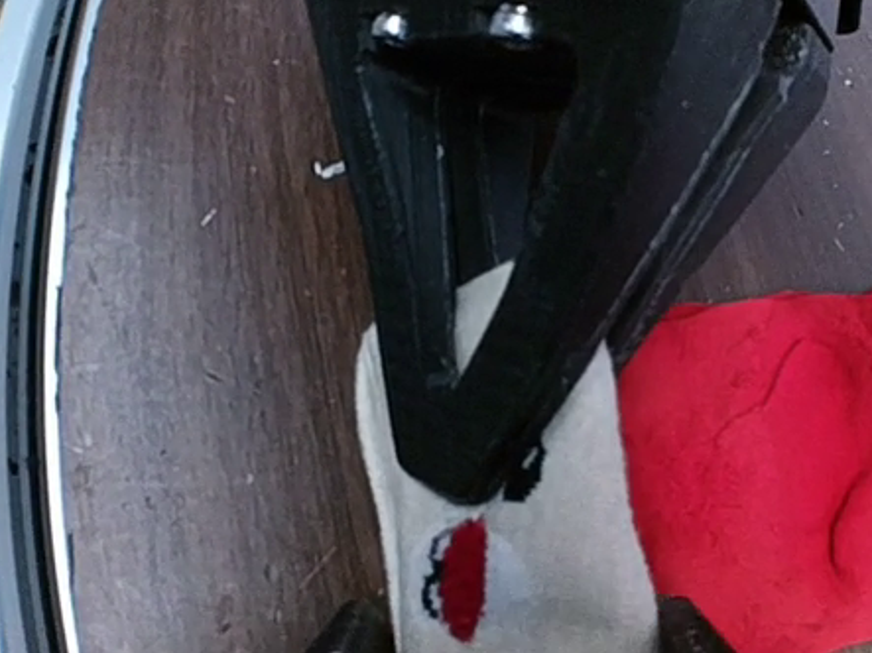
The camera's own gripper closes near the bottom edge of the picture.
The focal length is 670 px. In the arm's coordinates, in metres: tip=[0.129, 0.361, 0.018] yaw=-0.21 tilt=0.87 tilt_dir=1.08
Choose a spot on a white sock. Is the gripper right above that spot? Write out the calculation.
White sock: at (524, 608)
Going straight down, the gripper lands at: (515, 634)
Error right in the picture: about -0.004 m
Error up in the picture: about 0.006 m
Picture right, in the arm's axes = (cos(yaw), sin(yaw)) = (cos(-0.21), sin(-0.21)) = (0.978, -0.208)
Picture up, in the arm's axes = (-sin(yaw), cos(yaw)) = (0.208, 0.978)
Move = error right * picture right + error up * picture up = -0.004 * (0.978, -0.208) + 0.006 * (0.208, 0.978) = (-0.003, 0.007) m
New position = tip + move = (0.129, 0.361) + (-0.003, 0.007) = (0.126, 0.368) m
Length of the move = sqrt((-0.003)^2 + 0.007^2) = 0.008 m
Lined up (within 0.02 m)? 0.008 < 0.02, so yes
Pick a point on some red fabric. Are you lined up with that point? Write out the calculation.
Red fabric: at (843, 457)
Going straight down, the gripper lands at: (515, 634)
Error right in the picture: about 0.072 m
Error up in the picture: about 0.028 m
Picture right, in the arm's axes = (cos(yaw), sin(yaw)) = (cos(-0.21), sin(-0.21)) = (0.978, -0.208)
Picture up, in the arm's axes = (-sin(yaw), cos(yaw)) = (0.208, 0.978)
Move = error right * picture right + error up * picture up = 0.072 * (0.978, -0.208) + 0.028 * (0.208, 0.978) = (0.076, 0.012) m
New position = tip + move = (0.129, 0.361) + (0.076, 0.012) = (0.205, 0.373) m
Length of the move = sqrt(0.076^2 + 0.012^2) = 0.077 m
Lined up (within 0.02 m)? 0.077 >= 0.02, so no
